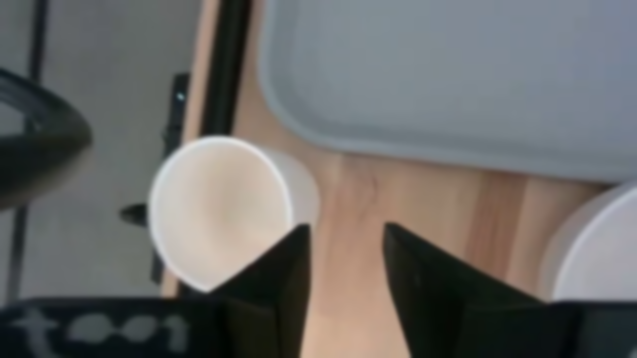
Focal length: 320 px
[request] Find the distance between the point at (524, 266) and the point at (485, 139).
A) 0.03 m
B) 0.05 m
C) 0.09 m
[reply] C
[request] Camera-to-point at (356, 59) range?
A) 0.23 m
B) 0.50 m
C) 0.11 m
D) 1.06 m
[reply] A
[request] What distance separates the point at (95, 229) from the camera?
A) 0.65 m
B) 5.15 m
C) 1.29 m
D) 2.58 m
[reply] C
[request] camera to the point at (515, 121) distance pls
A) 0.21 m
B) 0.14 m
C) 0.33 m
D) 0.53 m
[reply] A
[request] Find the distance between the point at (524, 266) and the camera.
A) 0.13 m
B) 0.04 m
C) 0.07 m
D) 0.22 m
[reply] D
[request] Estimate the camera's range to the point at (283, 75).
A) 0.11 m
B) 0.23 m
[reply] B
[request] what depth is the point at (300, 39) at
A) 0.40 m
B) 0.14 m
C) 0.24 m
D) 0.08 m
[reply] C
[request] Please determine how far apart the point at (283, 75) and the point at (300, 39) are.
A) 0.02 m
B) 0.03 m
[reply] B
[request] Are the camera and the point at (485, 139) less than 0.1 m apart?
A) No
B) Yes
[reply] A
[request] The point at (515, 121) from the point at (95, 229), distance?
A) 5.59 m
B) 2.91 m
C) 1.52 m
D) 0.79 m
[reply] C
